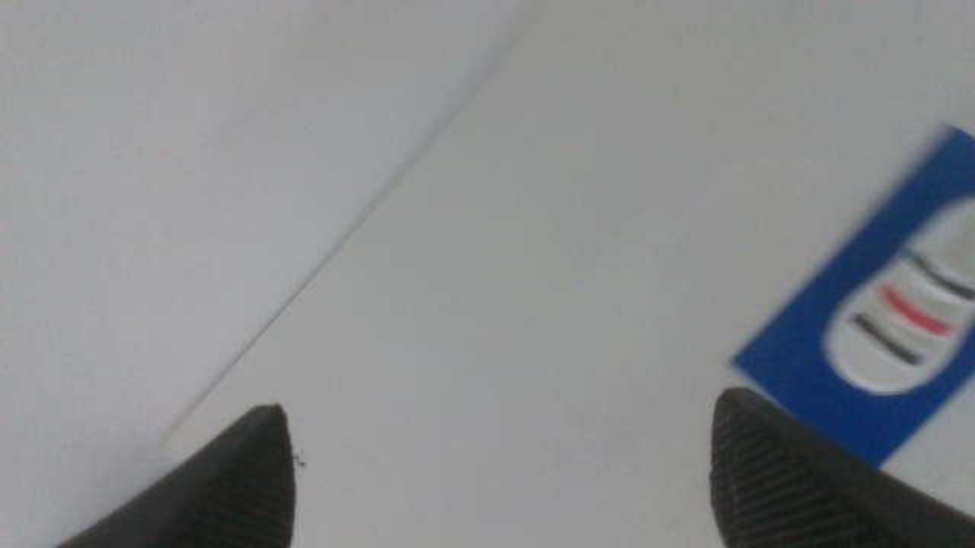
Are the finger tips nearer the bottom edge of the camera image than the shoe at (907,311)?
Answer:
yes
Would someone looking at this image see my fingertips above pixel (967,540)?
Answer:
yes
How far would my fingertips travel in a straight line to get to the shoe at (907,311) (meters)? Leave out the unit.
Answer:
0.345
